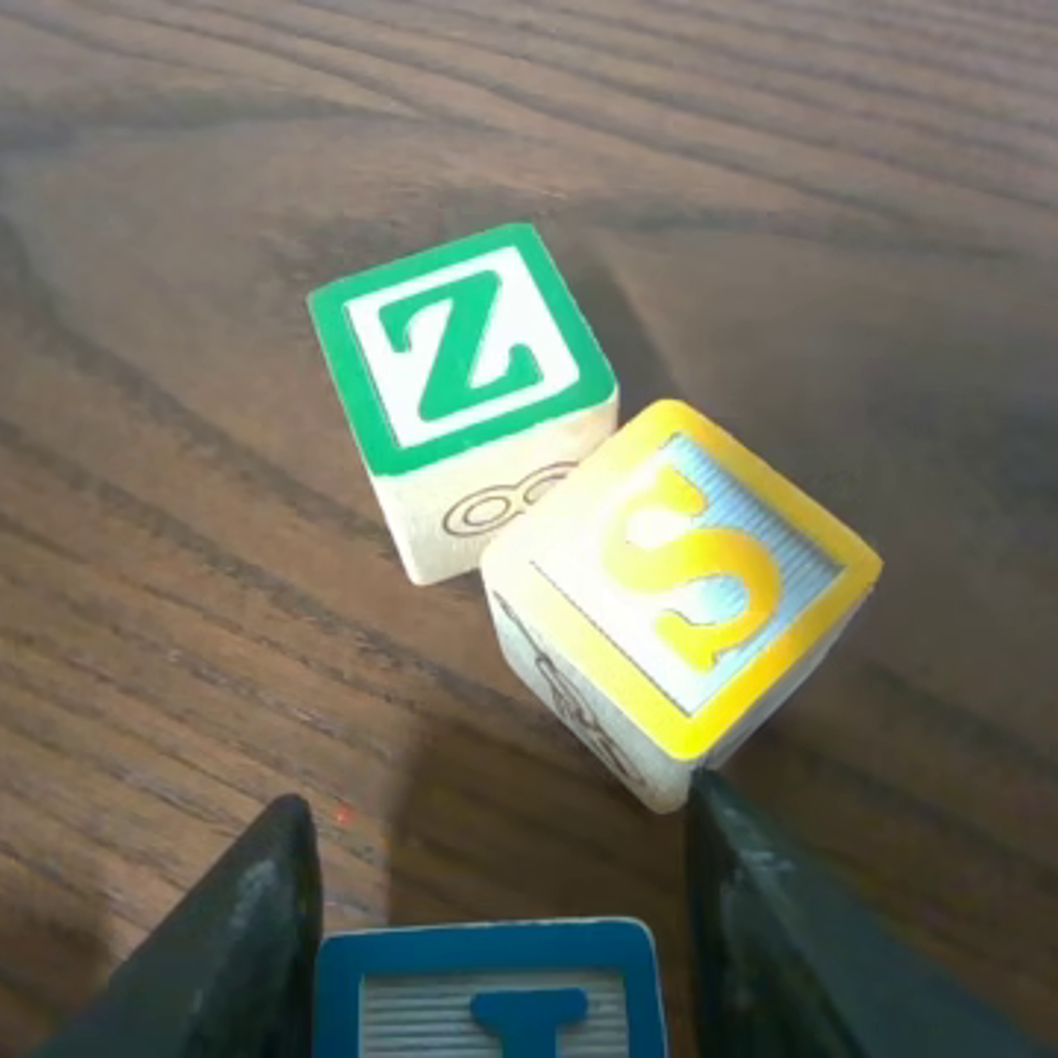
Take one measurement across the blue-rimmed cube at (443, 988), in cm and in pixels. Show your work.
True size ~ 2.9 cm
Endpoints: (318, 988), (659, 988)
Apparent size = 659 - 318 = 341 px
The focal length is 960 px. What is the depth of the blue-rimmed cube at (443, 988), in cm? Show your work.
Distance = focal length * true size / apparent size = 960 * 2.9 / 341 = 8.2 cm
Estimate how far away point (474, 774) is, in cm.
11.9
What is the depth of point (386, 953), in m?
0.082
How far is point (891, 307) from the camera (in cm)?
14.4
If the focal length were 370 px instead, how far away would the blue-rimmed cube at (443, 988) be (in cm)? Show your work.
Distance = focal length * true size / apparent size = 370 * 2.9 / 341 = 3.1 cm
